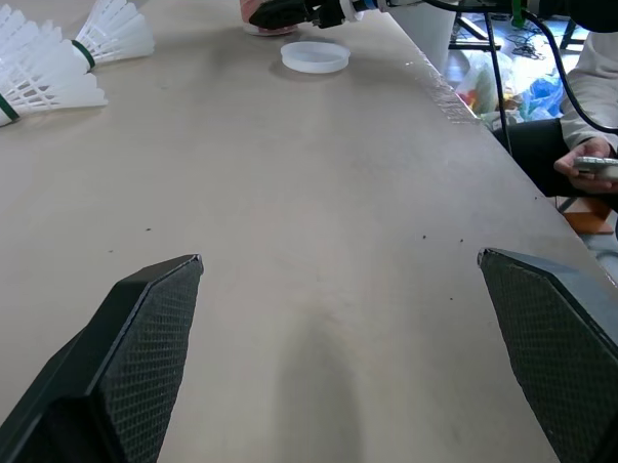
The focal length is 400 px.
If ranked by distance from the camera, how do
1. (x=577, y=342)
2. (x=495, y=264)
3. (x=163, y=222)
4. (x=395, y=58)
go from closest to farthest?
(x=577, y=342) → (x=495, y=264) → (x=163, y=222) → (x=395, y=58)

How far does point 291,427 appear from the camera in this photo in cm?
12.4

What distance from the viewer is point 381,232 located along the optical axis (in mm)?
197

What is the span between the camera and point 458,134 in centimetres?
28.7

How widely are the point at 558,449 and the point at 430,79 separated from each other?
0.361 metres

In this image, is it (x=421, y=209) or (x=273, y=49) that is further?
(x=273, y=49)

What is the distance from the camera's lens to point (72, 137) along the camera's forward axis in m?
0.264

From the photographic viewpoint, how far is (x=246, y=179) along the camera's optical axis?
0.230 m

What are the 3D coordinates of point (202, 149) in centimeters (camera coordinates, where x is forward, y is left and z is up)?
(25.6, 6.7, 5.2)

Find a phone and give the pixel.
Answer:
(616,170)

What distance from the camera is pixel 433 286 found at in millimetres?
169

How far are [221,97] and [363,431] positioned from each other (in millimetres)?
272

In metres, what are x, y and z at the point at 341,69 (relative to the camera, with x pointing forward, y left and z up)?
(0.381, -0.031, 0.154)

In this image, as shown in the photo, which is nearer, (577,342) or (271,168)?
(577,342)

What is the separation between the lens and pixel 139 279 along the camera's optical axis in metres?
0.078

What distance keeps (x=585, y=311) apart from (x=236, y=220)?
16.1 cm

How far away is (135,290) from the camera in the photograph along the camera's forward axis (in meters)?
0.073

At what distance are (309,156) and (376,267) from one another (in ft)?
0.337
